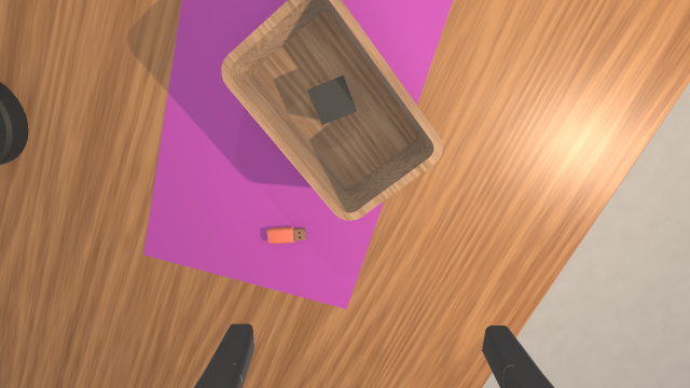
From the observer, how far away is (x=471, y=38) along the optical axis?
337 mm

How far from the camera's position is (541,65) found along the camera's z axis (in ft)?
1.12

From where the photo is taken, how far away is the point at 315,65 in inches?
13.47

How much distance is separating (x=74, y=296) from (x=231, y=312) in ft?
0.57

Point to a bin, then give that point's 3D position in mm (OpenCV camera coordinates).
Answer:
(349, 144), at (5, -47, 363)

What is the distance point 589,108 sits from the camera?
35.2cm

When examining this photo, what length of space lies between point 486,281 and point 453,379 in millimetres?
132

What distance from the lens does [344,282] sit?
41.0 centimetres

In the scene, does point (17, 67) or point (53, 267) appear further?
point (53, 267)

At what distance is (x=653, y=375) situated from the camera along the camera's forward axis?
4.877 feet

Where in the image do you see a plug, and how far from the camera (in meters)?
(285, 235), 0.386 meters

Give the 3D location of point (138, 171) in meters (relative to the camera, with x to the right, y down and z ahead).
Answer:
(-0.205, -0.022, 0.379)

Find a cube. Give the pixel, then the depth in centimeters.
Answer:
[332, 100], 32.0 centimeters

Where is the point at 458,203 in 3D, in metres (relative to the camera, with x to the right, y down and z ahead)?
(0.114, 0.009, 0.382)

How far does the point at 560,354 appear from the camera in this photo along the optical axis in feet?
4.81

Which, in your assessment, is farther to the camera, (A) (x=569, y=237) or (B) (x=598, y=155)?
(A) (x=569, y=237)

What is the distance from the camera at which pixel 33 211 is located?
1.293 feet

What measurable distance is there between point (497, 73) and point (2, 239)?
20.82 inches

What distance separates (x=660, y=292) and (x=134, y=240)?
1.71 metres

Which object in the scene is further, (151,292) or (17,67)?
(151,292)
